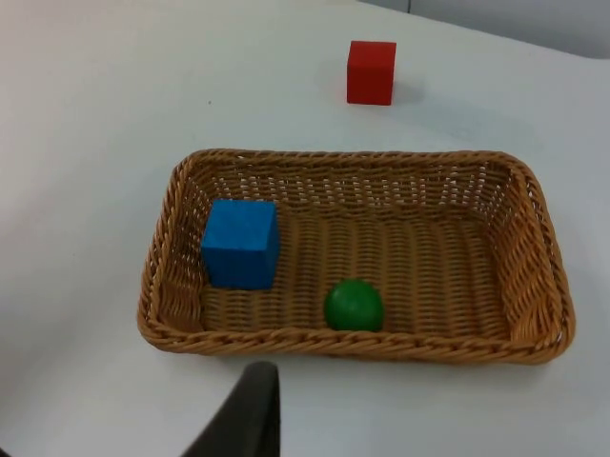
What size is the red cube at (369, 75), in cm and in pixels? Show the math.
True size ≈ 6.5 cm
Edges: (368, 104), (372, 42)
Apparent size = √((372 − 368)² + (104 − 42)²) = 62 px
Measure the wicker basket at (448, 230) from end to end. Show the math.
True size ≈ 29.8 cm
Edges: (148, 253), (560, 258)
Apparent size = √((560 − 148)² + (258 − 253)²) = 412 px
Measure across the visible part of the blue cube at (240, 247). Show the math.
True size ≈ 7.0 cm
Edges: (240, 200), (240, 288)
Apparent size = 288 − 200 = 88 px
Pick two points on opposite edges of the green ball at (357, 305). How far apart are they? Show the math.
True size ≈ 4.2 cm
Edges: (324, 305), (382, 305)
Apparent size = 382 − 324 = 58 px
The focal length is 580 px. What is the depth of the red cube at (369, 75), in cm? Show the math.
Depth = focal length × true size / apparent size = 580 × 6.5 / 62 = 60.8 cm
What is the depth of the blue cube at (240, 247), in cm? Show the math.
Depth = focal length × true size / apparent size = 580 × 7.0 / 88 = 46.1 cm
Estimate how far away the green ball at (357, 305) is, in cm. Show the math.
Depth = focal length × true size / apparent size = 580 × 4.2 / 58 = 42.0 cm
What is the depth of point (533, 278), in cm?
42.0
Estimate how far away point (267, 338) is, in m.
0.382
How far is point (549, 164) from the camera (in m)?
0.571
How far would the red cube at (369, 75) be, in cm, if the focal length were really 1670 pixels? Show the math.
Depth = focal length × true size / apparent size = 1670 × 6.5 / 62 = 175.1 cm
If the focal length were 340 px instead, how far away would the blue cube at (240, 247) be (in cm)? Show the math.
Depth = focal length × true size / apparent size = 340 × 7.0 / 88 = 27.0 cm
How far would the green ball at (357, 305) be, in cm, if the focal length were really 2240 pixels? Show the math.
Depth = focal length × true size / apparent size = 2240 × 4.2 / 58 = 162.2 cm
